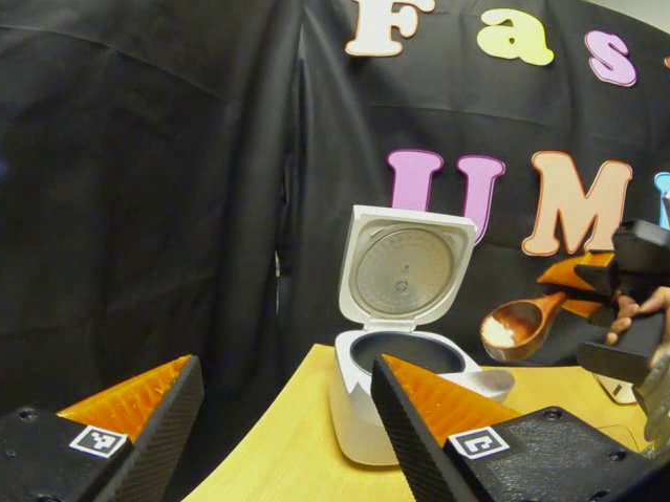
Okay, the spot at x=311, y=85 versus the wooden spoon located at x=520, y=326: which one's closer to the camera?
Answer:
The wooden spoon located at x=520, y=326.
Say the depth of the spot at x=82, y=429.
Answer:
Approx. 6.3 centimetres.
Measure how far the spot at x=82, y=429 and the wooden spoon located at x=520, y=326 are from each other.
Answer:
Approx. 46.6 centimetres.
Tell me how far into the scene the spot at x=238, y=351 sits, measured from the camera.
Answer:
Approx. 81.8 centimetres.
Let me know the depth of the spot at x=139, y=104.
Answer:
Approx. 37.6 centimetres.
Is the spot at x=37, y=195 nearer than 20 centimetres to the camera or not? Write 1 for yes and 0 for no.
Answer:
0
